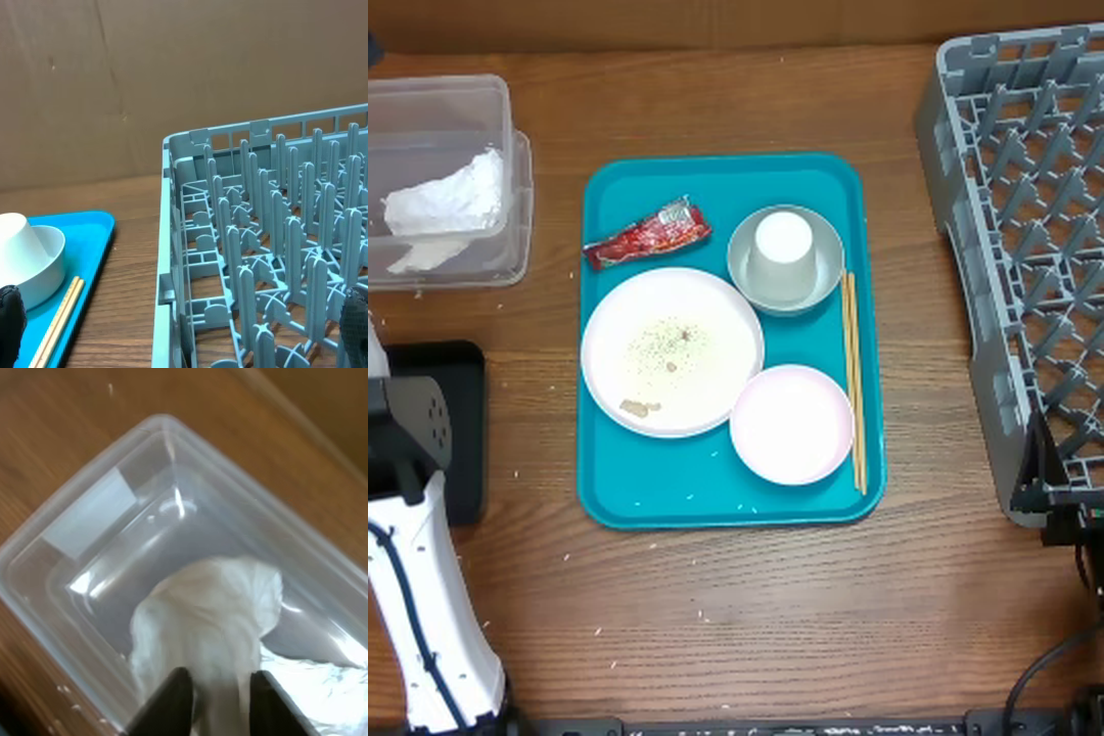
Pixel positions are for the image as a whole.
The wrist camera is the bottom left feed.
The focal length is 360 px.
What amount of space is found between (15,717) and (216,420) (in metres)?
0.362

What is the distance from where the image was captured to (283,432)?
398 mm

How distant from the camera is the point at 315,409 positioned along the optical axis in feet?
1.211

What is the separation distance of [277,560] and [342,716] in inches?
5.78

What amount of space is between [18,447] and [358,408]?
14.24 inches

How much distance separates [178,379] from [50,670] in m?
0.346

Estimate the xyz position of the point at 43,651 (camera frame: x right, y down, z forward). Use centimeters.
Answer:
(-13.3, 9.5, 35.8)

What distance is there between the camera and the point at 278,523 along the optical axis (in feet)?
0.896

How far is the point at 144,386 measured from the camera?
0.434 m

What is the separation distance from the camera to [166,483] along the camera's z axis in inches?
14.73

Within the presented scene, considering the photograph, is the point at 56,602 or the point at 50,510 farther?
the point at 56,602

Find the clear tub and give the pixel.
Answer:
[116,523]

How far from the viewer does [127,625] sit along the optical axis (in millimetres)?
351

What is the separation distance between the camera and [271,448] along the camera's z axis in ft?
1.291

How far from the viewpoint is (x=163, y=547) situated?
36.8 cm

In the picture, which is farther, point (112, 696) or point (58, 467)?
point (58, 467)

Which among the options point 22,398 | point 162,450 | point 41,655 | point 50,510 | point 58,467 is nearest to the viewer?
point 50,510

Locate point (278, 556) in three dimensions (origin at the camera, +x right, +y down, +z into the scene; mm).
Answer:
(91, 4, 341)

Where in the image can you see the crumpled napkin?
[204, 618]
